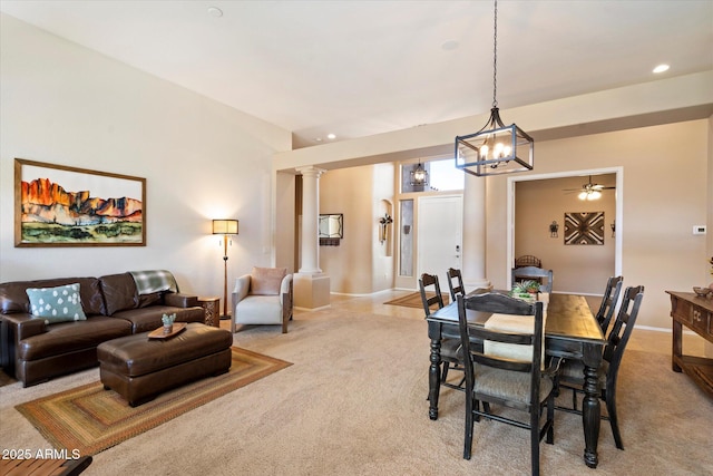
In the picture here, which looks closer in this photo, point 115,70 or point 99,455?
point 99,455

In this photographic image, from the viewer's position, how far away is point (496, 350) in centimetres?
210

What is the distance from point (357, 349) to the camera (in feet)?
12.6

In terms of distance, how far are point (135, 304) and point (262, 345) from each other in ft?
5.22

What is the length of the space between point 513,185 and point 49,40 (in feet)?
22.3

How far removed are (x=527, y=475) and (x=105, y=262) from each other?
4.66m

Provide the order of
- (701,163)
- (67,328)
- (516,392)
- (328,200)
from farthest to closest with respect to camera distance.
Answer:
(328,200), (701,163), (67,328), (516,392)

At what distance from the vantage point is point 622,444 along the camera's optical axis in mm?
2051

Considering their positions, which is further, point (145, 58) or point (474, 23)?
point (145, 58)

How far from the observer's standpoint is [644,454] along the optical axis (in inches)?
77.6

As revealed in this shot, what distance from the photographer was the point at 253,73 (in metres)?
4.23

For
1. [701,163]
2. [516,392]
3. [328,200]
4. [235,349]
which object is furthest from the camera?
[328,200]

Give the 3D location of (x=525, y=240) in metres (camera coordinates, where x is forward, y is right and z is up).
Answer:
(8.45, 4.29, -0.06)

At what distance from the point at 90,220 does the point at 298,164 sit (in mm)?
3076

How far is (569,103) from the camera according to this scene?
3.63 meters

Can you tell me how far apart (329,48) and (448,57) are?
1328mm

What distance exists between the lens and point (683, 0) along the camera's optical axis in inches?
109

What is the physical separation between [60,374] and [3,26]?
3399 millimetres

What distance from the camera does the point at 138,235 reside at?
4309 millimetres

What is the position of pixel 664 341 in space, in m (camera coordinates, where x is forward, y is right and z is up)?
(4.32, 4.01, -1.35)

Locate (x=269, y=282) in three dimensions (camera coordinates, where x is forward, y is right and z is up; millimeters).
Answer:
(5059, -1330, -678)

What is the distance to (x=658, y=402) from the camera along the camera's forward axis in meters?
2.62

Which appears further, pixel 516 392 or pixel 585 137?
pixel 585 137
